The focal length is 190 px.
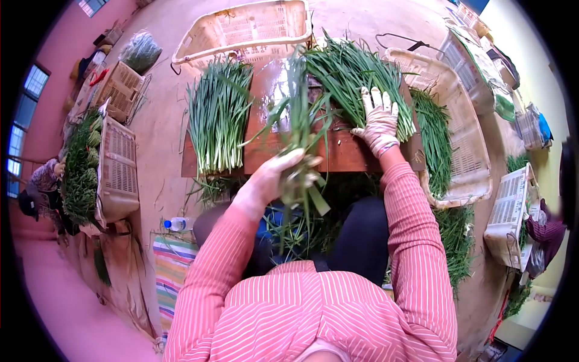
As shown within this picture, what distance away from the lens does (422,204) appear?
0.888ft

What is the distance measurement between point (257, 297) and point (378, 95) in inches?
19.70

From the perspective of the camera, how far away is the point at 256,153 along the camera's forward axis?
49.8 cm

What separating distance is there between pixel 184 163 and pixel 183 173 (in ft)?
0.113

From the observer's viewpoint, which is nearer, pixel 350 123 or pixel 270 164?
pixel 270 164

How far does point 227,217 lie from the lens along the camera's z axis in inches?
12.25

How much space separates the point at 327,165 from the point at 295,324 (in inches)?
15.13

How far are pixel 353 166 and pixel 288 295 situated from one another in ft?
1.178

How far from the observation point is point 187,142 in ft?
1.821

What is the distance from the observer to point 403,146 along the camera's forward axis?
1.535 ft

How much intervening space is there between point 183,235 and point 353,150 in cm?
92.6

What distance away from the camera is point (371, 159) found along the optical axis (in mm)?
468

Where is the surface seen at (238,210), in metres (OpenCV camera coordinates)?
(-0.094, 0.047, 0.315)

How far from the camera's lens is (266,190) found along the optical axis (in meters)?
0.326

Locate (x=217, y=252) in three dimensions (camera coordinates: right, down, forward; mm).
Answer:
(-128, 118, 287)

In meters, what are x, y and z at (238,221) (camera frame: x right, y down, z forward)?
(-0.092, 0.066, 0.308)

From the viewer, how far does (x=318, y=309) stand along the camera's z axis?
0.197 metres

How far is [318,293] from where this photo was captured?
0.223 m

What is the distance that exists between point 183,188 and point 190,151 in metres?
0.449
